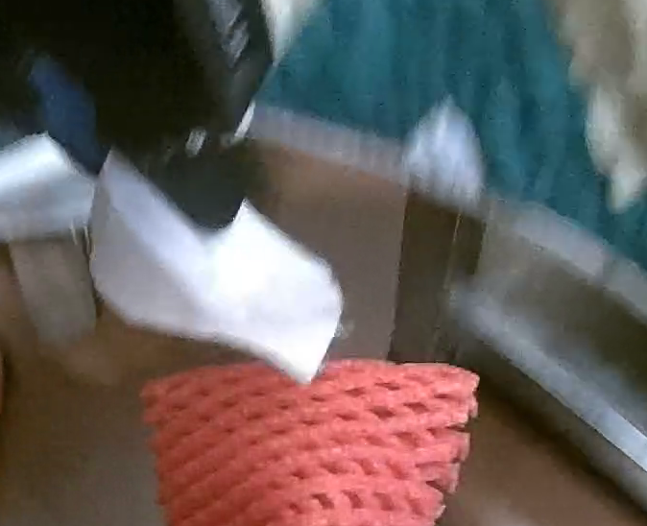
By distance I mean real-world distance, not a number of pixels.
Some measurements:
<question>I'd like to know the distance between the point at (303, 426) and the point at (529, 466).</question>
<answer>Roughly 11.7 inches</answer>
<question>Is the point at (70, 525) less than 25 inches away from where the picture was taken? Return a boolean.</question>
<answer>True</answer>
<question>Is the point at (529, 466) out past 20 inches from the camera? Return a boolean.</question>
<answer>False</answer>
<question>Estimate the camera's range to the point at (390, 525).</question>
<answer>Roughly 5.5 inches</answer>
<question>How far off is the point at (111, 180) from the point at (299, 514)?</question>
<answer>Roughly 3.0 inches</answer>
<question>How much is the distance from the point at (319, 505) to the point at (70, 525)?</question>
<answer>Roughly 12.2 inches</answer>
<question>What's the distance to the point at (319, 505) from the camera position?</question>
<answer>Roughly 5.5 inches</answer>
